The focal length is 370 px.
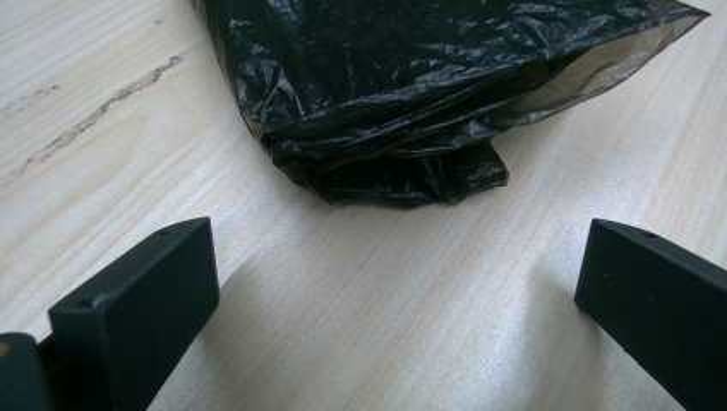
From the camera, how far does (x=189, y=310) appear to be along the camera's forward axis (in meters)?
0.071

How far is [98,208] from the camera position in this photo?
0.108 m

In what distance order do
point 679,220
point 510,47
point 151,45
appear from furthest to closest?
point 151,45, point 679,220, point 510,47

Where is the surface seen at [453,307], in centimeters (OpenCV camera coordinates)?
(2.4, 2.7, 9.6)

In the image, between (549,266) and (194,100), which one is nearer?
(549,266)

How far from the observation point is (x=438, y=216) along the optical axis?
0.108 meters

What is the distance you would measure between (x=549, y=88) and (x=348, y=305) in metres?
0.073

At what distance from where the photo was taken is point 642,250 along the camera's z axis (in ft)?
0.230

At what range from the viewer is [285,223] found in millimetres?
107

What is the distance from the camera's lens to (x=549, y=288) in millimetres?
99

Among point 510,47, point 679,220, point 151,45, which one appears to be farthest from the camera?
point 151,45

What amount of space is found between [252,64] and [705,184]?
0.138m

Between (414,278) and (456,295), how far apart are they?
0.47 inches

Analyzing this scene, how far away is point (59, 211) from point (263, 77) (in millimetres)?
73

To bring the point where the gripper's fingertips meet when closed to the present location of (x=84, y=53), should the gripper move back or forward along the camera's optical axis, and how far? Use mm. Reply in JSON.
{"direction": "forward", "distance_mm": 25}

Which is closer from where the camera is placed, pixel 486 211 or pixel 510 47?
pixel 510 47

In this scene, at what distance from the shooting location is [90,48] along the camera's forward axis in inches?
5.46

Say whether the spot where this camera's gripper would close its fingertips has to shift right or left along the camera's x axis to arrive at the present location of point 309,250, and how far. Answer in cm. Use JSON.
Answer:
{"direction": "left", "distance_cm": 2.5}

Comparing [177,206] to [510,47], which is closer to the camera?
[510,47]

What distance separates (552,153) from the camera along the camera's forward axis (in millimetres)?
118

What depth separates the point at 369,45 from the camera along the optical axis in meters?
0.094

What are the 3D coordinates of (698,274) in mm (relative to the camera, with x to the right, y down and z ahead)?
(55, 12, 60)

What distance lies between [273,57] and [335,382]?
0.084 meters

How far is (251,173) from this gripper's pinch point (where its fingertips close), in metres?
0.048

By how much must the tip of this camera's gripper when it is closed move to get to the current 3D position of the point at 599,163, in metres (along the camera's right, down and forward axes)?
(0.064, -0.020, 0.004)

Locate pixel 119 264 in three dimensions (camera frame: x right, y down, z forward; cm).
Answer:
(-4.1, 1.0, 6.2)

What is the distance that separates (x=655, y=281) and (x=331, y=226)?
7.4cm
